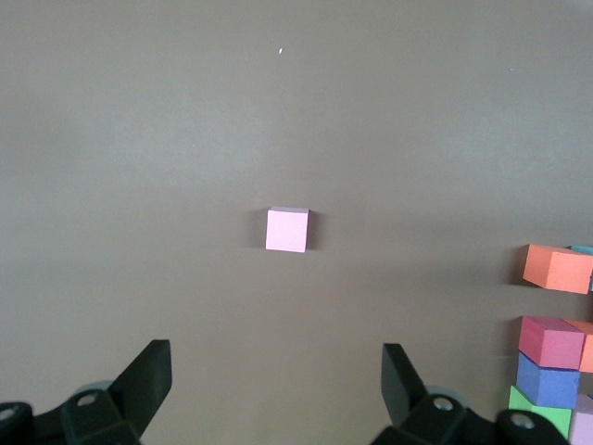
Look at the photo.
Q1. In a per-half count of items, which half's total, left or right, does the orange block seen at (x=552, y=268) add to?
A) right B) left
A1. A) right

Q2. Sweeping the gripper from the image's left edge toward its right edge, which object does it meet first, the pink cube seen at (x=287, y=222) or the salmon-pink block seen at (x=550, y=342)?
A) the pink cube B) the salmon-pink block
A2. A) the pink cube

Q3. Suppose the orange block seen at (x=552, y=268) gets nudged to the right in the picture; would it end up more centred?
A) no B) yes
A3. A) no

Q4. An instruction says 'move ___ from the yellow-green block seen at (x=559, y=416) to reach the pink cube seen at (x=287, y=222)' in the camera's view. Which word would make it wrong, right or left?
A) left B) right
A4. B) right

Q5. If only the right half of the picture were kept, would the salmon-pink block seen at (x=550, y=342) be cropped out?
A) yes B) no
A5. B) no

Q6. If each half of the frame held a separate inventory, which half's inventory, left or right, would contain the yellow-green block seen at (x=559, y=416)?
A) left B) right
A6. B) right

